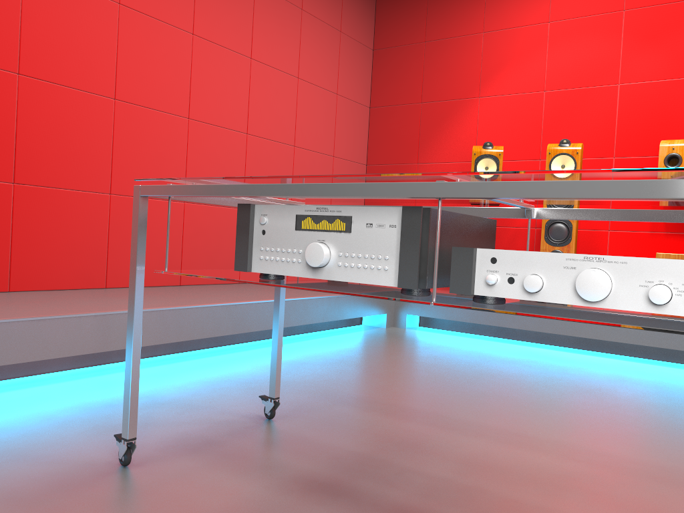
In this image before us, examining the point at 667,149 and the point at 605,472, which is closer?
the point at 605,472

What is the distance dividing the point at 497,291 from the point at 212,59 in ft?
10.4

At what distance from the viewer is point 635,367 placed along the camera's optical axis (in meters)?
3.12

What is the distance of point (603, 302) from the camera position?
851 mm

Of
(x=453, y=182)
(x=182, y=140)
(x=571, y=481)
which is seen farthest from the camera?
(x=182, y=140)

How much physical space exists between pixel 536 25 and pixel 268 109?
207 cm

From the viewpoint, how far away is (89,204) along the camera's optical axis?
9.97 feet

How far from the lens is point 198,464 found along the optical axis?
146cm

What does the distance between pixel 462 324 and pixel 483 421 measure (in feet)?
6.88

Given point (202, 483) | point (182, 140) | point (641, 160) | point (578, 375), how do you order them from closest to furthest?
point (202, 483) → point (578, 375) → point (182, 140) → point (641, 160)

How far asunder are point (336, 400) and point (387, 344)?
129 cm

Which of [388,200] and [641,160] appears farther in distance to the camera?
[641,160]

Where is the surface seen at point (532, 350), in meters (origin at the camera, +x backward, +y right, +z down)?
(-3.47, 1.12, 0.55)

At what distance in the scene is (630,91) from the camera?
400cm

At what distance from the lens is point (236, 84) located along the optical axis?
151 inches

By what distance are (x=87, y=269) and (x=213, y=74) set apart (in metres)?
1.44

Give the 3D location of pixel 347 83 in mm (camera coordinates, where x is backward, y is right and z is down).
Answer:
(-4871, 47, -1420)

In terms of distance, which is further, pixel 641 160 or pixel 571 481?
pixel 641 160

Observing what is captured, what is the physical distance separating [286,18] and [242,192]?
3385 mm

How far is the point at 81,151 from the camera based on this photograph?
2982 millimetres

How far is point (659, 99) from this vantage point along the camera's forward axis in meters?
3.90

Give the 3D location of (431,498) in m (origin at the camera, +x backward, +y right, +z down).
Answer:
(-1.34, 0.20, 0.55)

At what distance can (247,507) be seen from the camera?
1.25 metres
